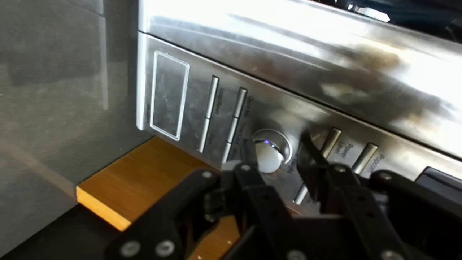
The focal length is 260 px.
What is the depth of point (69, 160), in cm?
21.3
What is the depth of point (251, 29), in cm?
15.7
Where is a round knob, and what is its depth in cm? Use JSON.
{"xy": [273, 149], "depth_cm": 16.6}
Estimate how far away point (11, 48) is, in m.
0.144
